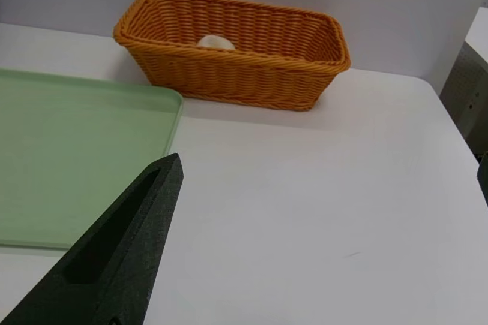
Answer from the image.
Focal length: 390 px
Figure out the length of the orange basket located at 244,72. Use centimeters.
about 27.9 cm
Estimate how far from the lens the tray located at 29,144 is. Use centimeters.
about 40.7 cm
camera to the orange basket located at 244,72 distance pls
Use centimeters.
about 48.2 cm
